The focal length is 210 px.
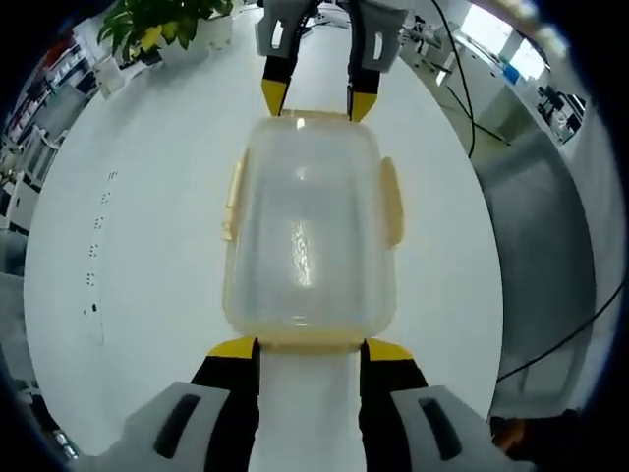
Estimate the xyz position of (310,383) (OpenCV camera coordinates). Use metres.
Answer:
(-0.002, 0.133, 0.165)

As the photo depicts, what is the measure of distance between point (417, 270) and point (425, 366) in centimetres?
11.1

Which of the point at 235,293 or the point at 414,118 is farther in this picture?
the point at 414,118

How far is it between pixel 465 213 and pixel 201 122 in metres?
0.404

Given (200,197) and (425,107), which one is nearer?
(200,197)

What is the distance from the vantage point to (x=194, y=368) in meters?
0.160

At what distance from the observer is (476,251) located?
21.7 cm

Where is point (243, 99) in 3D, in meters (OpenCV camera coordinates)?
(-0.108, -0.226, 0.257)

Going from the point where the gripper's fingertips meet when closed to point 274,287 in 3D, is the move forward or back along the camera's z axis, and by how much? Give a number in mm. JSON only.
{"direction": "forward", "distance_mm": 40}

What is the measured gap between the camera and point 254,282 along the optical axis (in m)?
0.165

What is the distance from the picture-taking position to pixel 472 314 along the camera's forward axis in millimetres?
194

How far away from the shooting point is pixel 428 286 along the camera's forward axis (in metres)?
0.200

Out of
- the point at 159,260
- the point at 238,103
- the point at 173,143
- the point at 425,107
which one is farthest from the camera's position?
the point at 425,107

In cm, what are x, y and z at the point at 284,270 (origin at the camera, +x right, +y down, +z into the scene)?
(-2.2, 2.2, 16.9)

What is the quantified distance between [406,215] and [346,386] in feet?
0.640

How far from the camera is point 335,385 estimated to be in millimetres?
166

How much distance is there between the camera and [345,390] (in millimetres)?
166

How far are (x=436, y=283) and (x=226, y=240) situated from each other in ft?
0.763

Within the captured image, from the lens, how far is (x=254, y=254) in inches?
6.78

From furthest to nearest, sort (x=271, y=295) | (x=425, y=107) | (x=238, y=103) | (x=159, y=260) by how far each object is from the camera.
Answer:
(x=425, y=107) > (x=238, y=103) > (x=159, y=260) > (x=271, y=295)

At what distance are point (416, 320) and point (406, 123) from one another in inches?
11.24

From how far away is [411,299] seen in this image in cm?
19.5

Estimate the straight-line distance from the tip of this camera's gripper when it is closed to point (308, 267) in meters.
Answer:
0.055

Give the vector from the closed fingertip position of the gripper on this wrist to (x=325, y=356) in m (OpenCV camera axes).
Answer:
(0.016, 0.055, 0.049)

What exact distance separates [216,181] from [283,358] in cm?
20.1

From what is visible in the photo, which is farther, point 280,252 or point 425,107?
point 425,107

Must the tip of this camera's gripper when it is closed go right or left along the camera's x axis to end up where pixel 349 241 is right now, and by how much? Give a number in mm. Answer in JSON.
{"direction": "right", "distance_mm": 35}
